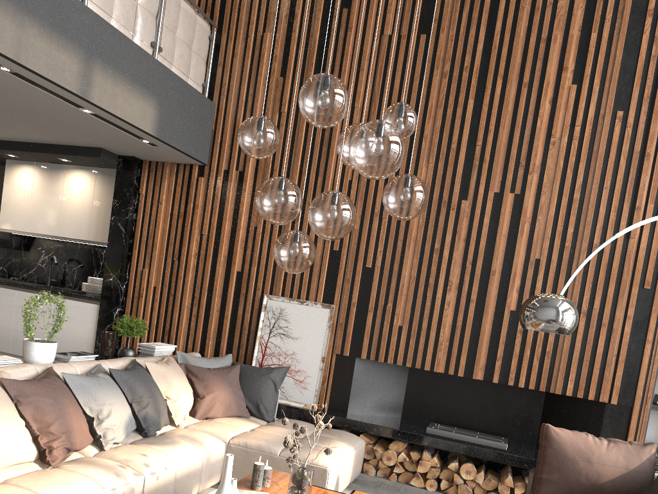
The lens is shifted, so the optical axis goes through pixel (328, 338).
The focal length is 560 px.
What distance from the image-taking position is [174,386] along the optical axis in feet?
14.2

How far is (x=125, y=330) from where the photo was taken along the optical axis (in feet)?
15.7

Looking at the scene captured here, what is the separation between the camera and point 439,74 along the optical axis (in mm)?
4942

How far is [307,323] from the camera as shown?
17.4 ft

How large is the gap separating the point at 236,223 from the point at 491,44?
9.16 feet

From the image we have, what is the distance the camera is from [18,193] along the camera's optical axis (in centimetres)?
649

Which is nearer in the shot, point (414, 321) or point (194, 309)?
point (414, 321)

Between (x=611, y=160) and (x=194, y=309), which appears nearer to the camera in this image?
(x=611, y=160)

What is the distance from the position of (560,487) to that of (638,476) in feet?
1.59

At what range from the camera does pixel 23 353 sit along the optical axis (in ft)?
12.7

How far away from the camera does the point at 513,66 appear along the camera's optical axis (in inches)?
186

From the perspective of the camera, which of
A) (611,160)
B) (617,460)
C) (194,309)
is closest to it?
(617,460)

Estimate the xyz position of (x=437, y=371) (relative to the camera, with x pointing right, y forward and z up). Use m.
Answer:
(0.96, 4.97, -0.29)

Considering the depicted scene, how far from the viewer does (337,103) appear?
2.36 m

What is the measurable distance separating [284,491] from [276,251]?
4.51 feet

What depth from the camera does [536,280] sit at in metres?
4.73

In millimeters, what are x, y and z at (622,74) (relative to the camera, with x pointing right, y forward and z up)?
(2358, 4512, 2113)

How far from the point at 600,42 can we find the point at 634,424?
10.2 ft

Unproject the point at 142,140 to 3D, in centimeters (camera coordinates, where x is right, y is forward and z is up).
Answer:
(-167, 503, 177)

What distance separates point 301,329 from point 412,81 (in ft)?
8.04

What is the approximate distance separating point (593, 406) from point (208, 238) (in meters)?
3.90

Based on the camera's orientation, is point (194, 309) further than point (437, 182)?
Yes

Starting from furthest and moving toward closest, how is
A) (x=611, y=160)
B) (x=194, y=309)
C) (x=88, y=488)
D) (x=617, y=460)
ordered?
(x=194, y=309)
(x=611, y=160)
(x=617, y=460)
(x=88, y=488)
